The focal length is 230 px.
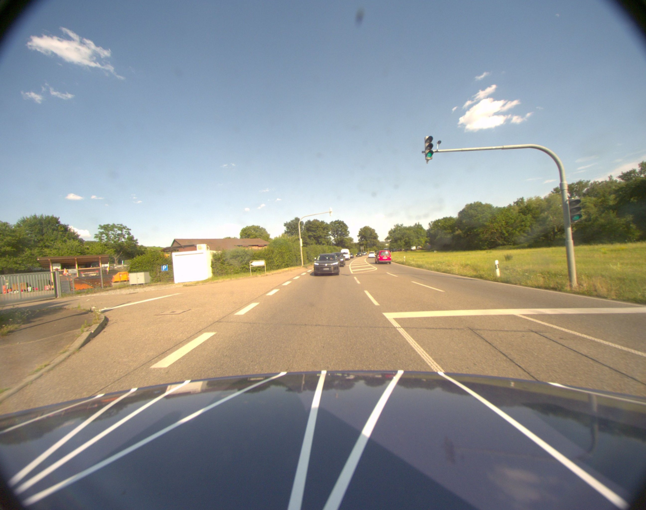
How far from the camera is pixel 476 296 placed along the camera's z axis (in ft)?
26.5

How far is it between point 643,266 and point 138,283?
3302 cm

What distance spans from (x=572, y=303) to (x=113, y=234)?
78.4 m

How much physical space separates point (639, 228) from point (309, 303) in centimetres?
6539

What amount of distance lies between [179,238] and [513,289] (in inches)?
2316

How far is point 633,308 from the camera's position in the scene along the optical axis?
6.16 m

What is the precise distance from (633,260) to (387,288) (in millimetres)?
12462

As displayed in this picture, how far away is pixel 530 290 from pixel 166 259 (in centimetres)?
2747

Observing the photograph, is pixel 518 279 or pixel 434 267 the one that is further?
pixel 434 267

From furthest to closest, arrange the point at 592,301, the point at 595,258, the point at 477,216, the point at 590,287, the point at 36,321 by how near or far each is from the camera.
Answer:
the point at 477,216 → the point at 595,258 → the point at 590,287 → the point at 36,321 → the point at 592,301

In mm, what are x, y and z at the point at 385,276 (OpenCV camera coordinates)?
(4287, 1300, 15932)

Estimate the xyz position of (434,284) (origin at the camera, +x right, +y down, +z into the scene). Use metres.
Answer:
(5.51, 1.35, 11.31)

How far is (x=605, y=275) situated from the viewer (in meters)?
8.75

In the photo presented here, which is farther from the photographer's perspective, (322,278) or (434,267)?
(434,267)

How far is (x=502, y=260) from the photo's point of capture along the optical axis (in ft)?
54.7

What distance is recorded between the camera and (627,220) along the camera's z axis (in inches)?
1833

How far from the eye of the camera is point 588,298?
24.0 ft

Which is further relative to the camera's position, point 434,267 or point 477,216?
point 477,216

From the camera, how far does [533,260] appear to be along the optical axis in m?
15.2

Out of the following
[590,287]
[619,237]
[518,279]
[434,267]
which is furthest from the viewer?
[619,237]

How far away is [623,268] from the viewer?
9.86 m

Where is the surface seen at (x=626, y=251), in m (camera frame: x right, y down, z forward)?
(19.66, -0.42, 14.76)

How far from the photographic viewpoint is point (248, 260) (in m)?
23.3
